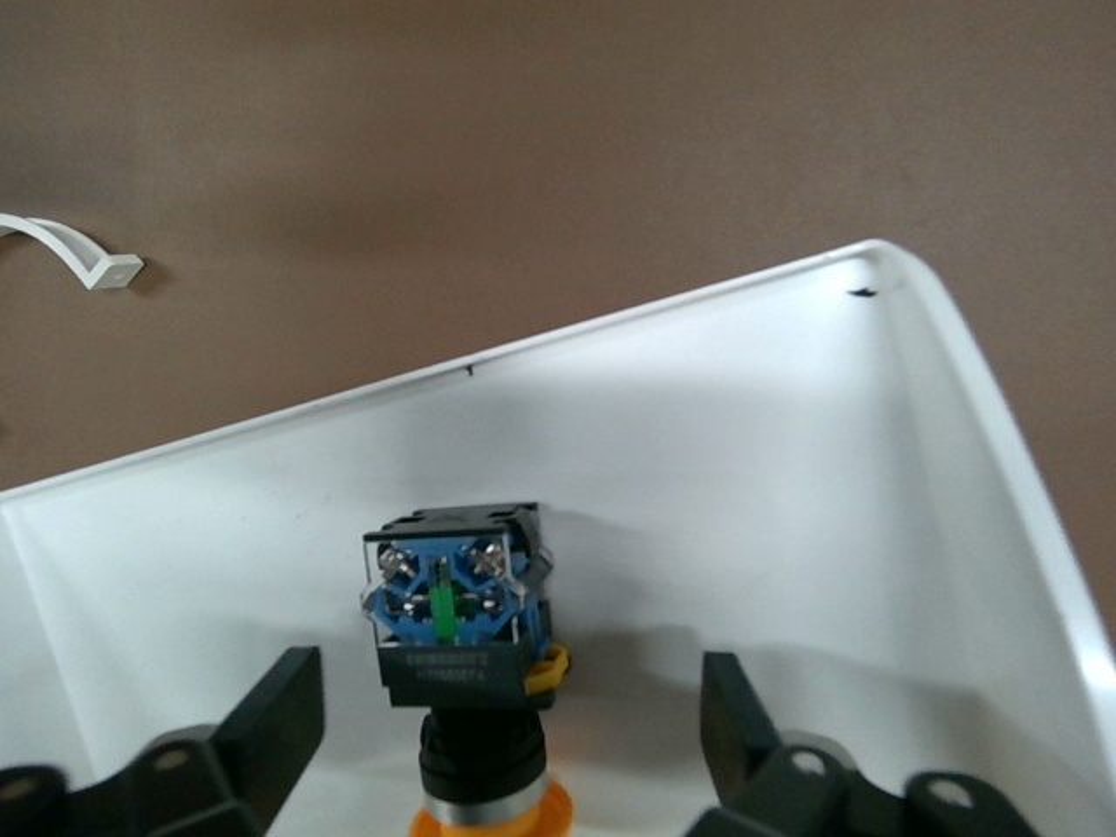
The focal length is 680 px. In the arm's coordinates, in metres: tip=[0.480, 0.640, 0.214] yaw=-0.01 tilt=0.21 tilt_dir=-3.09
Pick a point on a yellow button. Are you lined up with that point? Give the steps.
Yellow button: at (455, 628)
Spot straight below the gripper: (517, 666)
Gap right in the image ≈ -0.012 m
Gap up in the image ≈ 0.012 m
Image right, in the arm's axes = (cos(yaw), sin(yaw)) = (cos(-0.01), sin(-0.01)) = (1.000, -0.010)
Image up, in the arm's axes = (-sin(yaw), cos(yaw)) = (0.010, 1.000)
Move = gap right × image right + gap up × image up = -0.012 × (1.000, -0.010) + 0.012 × (0.010, 1.000) = (-0.012, 0.012) m
Goal = tip + move = (0.480, 0.640) + (-0.012, 0.012) = (0.468, 0.652) m
Length of the move = √((-0.012)² + 0.012²) = 0.017 m
Lined up (within 0.02 m)? 0.017 < 0.02, so yes
